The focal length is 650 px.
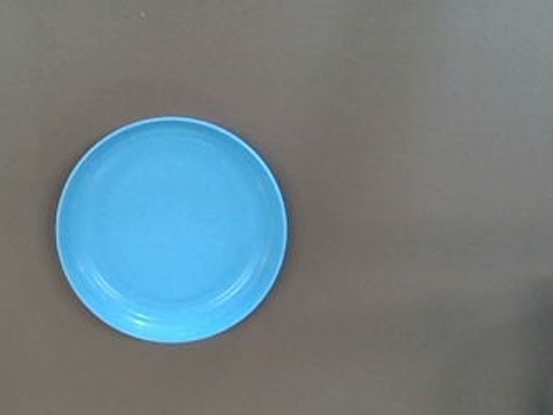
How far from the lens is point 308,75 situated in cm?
57.1

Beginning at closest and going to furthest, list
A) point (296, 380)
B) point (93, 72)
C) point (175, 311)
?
point (93, 72), point (175, 311), point (296, 380)

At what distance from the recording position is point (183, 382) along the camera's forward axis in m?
0.60

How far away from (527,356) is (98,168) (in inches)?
17.39

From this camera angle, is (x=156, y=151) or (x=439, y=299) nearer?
(x=156, y=151)

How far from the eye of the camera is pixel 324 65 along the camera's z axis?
572 millimetres

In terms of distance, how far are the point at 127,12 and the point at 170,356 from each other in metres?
0.31

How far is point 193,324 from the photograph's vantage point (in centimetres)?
58.0

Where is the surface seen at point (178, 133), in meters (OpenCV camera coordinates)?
(-0.085, -0.063, 0.551)

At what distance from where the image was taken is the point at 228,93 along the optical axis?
0.56 metres

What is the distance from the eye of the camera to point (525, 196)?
0.62 metres

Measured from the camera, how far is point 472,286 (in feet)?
2.06

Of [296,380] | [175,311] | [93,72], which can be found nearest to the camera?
[93,72]

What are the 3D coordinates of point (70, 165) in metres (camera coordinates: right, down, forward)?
(-0.182, -0.038, 0.552)

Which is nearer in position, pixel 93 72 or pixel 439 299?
pixel 93 72

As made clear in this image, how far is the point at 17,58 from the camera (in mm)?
530

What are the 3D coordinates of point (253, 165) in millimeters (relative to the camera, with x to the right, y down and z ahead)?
(-21, -36, 560)

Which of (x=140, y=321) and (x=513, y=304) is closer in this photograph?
(x=140, y=321)

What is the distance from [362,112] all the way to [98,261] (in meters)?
0.27

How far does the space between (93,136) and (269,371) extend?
0.27m

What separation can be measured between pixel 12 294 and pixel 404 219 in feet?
1.20

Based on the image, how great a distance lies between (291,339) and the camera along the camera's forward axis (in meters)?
0.61

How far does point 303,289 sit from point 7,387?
296 millimetres
